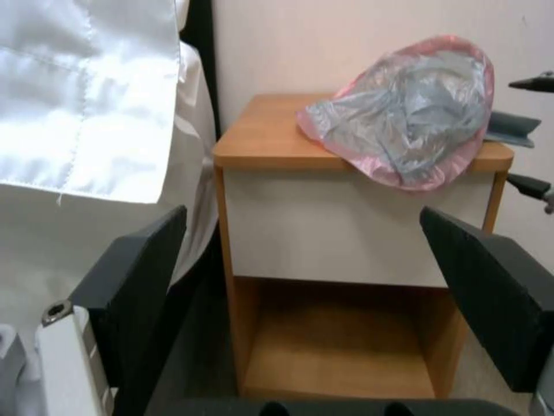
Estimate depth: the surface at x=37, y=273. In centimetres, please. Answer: around 16.9 cm
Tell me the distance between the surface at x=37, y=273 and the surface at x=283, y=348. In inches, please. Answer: around 20.9 in
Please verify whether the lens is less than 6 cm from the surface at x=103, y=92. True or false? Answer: false
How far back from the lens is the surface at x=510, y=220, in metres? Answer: around 0.711 m
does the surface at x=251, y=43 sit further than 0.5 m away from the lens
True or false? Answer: true
